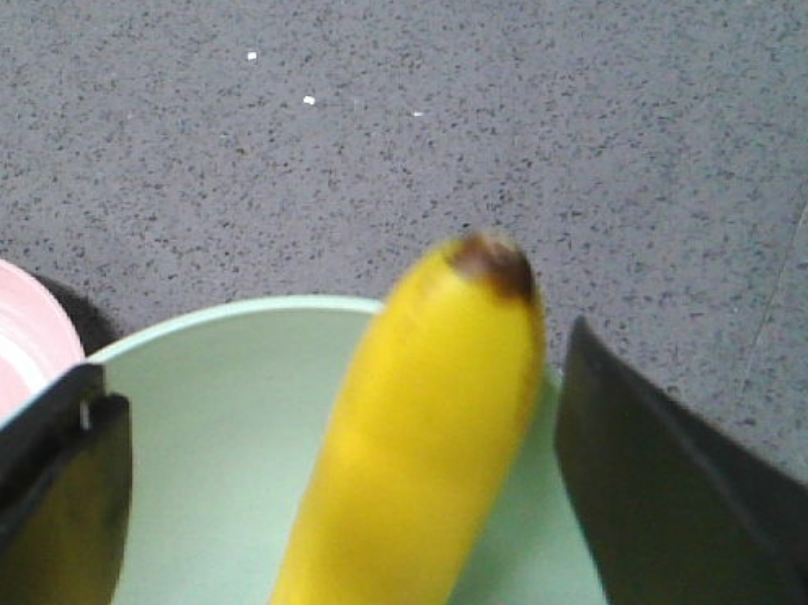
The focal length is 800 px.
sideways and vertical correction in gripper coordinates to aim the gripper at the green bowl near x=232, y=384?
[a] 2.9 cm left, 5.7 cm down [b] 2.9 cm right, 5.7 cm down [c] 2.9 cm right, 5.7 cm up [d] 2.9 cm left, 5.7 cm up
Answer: a
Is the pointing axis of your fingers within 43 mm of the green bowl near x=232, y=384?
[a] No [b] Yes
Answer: a
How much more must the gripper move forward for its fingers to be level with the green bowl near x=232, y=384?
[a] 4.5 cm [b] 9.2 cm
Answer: b
